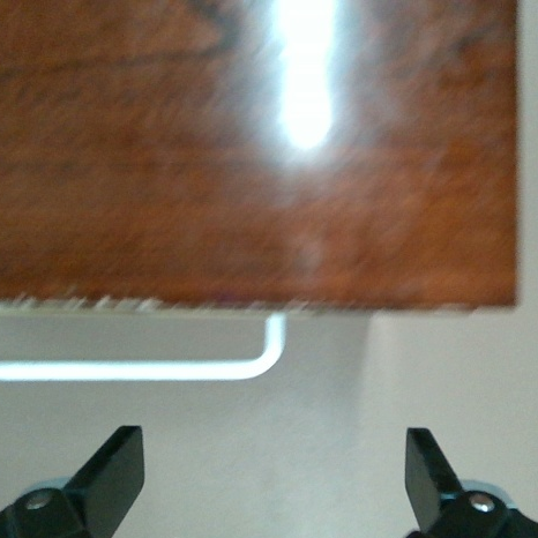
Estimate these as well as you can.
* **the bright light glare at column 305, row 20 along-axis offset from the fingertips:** 15 mm.
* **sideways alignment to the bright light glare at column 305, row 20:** 11 mm right.
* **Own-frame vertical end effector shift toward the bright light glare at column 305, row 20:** Up.
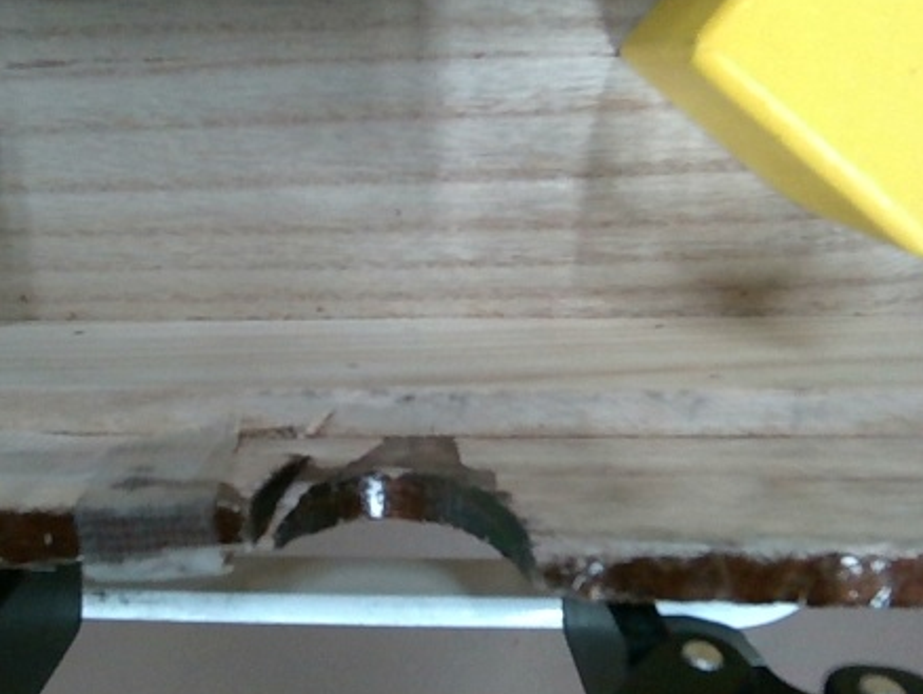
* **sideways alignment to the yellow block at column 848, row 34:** 79 mm right.
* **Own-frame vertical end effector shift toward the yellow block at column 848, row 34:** Up.
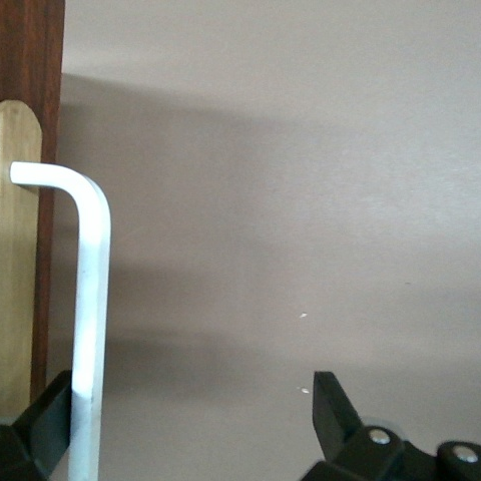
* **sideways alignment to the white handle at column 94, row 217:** 32 mm left.
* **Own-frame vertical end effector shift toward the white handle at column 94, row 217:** Up.
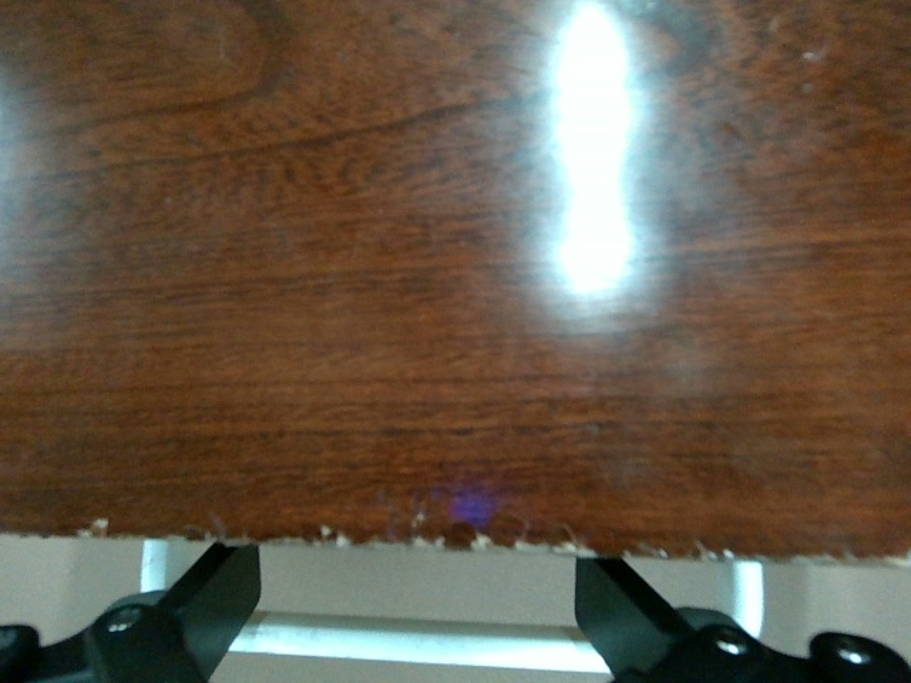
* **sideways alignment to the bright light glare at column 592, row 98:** 37 mm right.
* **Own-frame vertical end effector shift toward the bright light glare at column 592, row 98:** Up.
